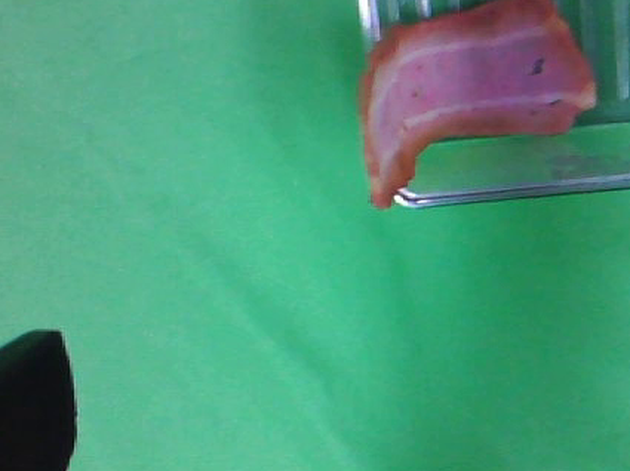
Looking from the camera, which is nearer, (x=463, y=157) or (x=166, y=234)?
(x=463, y=157)

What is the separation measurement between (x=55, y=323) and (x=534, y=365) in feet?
0.646

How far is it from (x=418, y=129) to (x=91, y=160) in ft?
0.418

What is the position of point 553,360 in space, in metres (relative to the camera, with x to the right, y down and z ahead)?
(0.096, 0.050, 0.293)

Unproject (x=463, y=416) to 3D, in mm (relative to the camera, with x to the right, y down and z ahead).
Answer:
(62, 76, 309)

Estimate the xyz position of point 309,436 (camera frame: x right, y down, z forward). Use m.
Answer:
(-0.002, 0.086, 0.322)

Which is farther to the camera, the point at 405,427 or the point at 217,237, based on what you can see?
the point at 405,427

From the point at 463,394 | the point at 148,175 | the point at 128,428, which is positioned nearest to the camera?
the point at 148,175

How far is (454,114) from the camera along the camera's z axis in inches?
10.00

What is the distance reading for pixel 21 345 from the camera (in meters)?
0.113

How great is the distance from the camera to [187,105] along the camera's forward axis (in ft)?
0.893

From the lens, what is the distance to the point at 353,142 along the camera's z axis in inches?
10.60

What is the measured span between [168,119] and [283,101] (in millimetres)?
44

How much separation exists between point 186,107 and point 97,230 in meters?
0.064

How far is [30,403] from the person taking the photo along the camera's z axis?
110 mm

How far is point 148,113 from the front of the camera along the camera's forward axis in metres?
0.275

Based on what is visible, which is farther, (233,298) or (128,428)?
(128,428)

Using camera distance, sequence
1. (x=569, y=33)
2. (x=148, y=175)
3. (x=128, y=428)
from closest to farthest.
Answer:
(x=569, y=33), (x=148, y=175), (x=128, y=428)

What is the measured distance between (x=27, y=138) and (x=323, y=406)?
6.28 inches

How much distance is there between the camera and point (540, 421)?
0.305 metres

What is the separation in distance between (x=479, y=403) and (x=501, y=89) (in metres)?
0.133

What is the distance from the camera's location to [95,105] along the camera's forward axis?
0.909 feet

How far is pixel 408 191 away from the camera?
0.224m
